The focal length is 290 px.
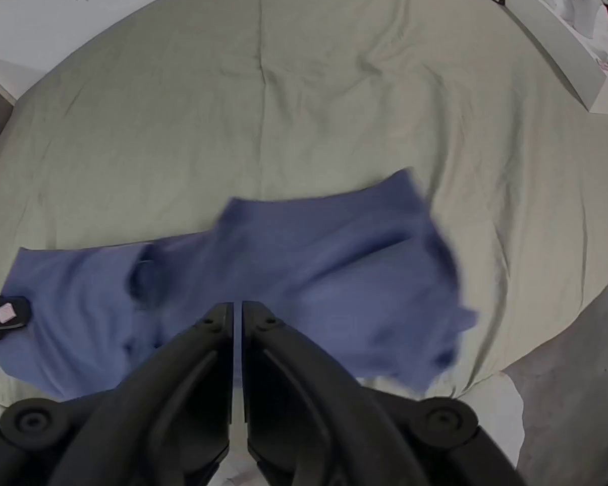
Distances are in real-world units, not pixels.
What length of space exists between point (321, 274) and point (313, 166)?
4.46 inches

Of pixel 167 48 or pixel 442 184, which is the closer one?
pixel 442 184

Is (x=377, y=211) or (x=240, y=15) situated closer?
(x=377, y=211)

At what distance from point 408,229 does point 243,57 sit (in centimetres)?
35.1

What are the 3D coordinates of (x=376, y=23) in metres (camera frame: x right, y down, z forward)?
(0.133, -0.324, 0.350)

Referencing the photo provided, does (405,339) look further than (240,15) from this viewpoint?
No

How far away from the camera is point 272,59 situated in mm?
354

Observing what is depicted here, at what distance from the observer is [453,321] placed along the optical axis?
0.676 feet

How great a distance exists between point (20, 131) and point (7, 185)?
0.265 meters

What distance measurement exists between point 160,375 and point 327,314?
6.25 inches

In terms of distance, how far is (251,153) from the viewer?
0.974 ft

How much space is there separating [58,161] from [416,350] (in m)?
0.608

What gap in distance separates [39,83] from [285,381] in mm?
1311

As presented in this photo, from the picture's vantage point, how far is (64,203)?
13.02 inches

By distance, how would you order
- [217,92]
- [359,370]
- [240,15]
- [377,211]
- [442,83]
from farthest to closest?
1. [240,15]
2. [217,92]
3. [442,83]
4. [377,211]
5. [359,370]

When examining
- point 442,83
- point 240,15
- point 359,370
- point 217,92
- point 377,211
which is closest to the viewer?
point 359,370

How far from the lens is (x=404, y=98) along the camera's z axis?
28.9 cm

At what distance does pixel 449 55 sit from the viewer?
0.304 metres

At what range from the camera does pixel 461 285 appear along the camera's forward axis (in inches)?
8.55

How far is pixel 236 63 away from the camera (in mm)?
366

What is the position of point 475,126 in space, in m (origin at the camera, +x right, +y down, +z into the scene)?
(0.191, -0.111, 0.263)

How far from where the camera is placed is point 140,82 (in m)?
0.411

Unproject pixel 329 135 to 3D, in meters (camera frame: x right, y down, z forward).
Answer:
(0.030, -0.111, 0.288)
